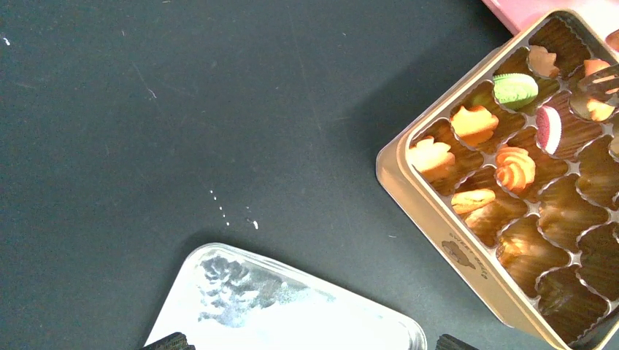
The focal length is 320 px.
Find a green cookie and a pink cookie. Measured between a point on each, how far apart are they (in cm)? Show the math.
Green cookie: pixel (517, 89), depth: about 23.0 cm
Pink cookie: pixel (549, 119), depth: about 22.5 cm
Gap in the image plane: about 3.1 cm
Depth gap = 23.0 - 22.5 = 0.5 cm
Total distance = sqrt(gap in the image plane^2 + depth gap^2) = sqrt(3.1^2 + 0.5^2) = 3.1 cm
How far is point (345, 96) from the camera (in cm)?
25.8
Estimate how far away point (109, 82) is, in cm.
23.5
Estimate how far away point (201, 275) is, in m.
0.223
